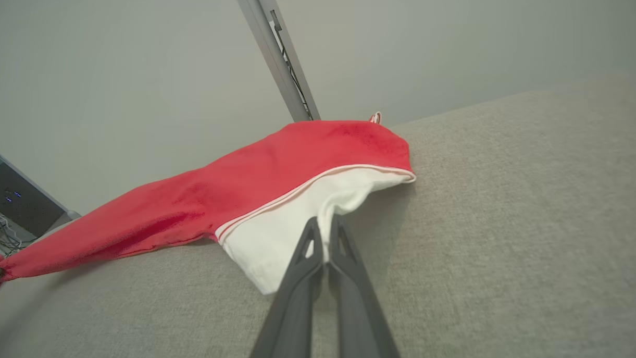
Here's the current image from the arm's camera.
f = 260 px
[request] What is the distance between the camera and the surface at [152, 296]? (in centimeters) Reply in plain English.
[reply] 19.9 cm.
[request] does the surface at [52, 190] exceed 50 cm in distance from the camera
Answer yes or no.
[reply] yes
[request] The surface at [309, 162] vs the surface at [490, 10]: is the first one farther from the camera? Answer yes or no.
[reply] no
